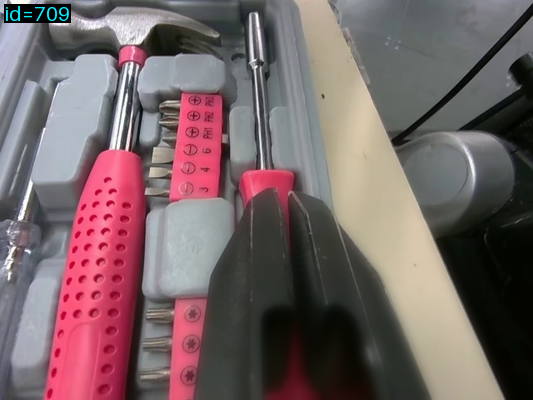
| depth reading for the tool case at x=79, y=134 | 115 mm. |
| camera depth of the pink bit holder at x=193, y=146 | 115 mm. |
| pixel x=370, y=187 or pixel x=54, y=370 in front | Pixel x=54, y=370. |
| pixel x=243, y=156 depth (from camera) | 116 mm. |
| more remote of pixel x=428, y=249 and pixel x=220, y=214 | Pixel x=428, y=249. |
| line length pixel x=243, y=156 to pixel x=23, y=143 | 81 mm. |
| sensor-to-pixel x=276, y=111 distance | 124 mm. |
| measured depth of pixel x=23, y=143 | 119 mm. |
